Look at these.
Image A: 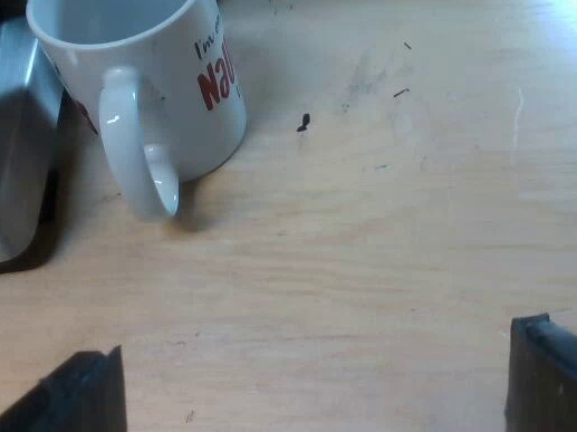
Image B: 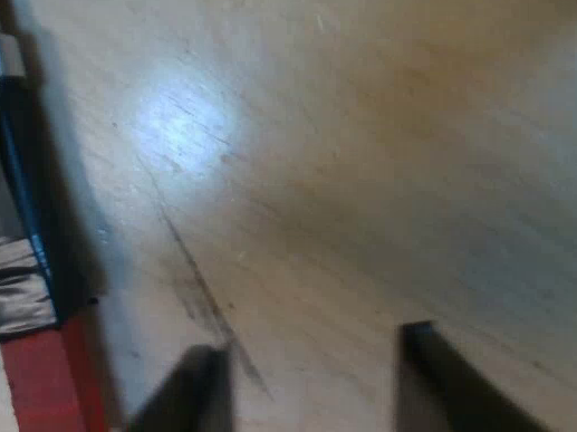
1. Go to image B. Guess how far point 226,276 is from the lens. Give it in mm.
216
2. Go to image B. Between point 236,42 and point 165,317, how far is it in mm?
89
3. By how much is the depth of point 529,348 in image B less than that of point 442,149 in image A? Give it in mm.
125
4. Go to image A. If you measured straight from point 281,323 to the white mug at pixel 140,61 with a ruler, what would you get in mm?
128
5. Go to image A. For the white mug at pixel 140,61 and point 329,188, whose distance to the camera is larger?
point 329,188
